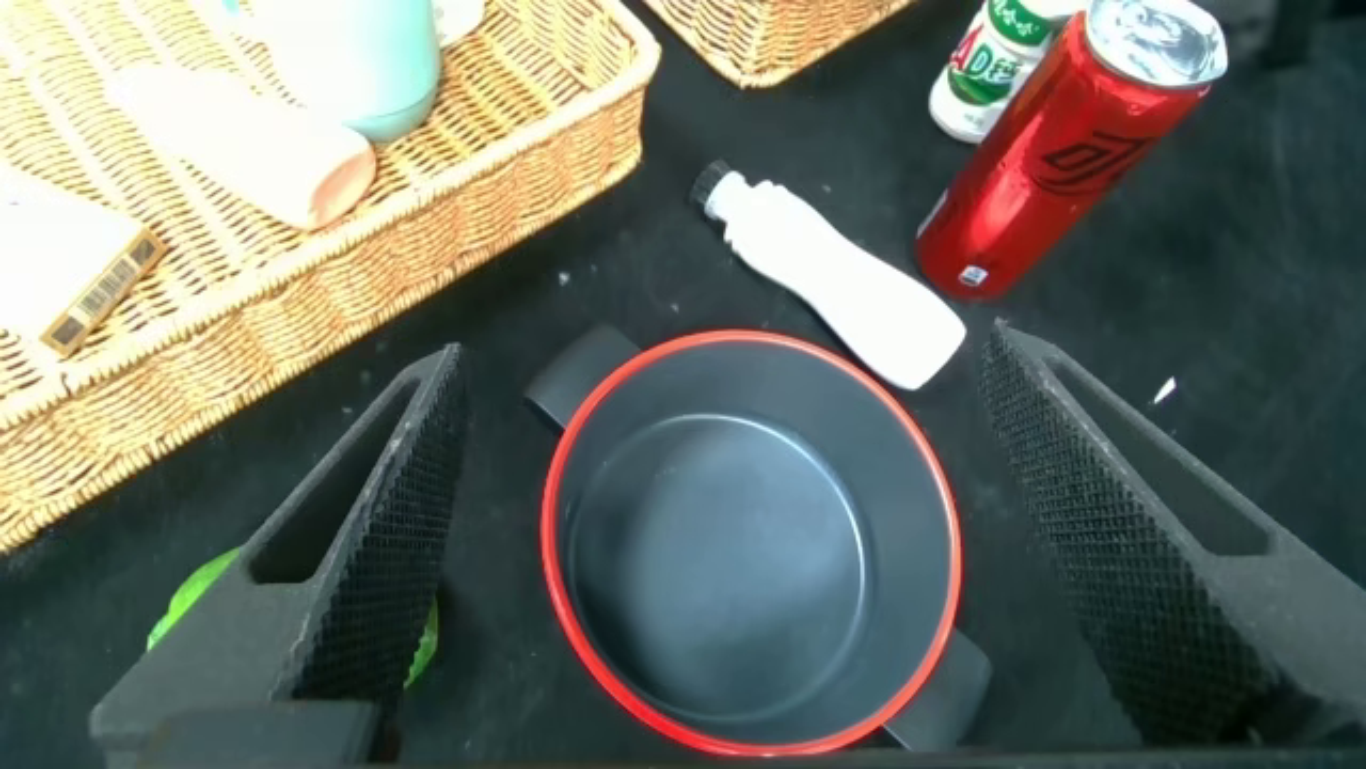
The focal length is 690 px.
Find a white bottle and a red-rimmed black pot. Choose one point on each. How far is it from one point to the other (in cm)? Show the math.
White bottle: at (893, 321), depth: about 32.0 cm
Red-rimmed black pot: at (752, 556), depth: about 29.8 cm
Gap across the image: about 12.4 cm
Depth gap = 32.0 - 29.8 = 2.2 cm
Distance = sqrt(gap across the image^2 + depth gap^2) = sqrt(12.4^2 + 2.2^2) = 12.6 cm
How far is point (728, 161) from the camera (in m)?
0.39
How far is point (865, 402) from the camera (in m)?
0.27
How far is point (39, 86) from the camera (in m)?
0.34
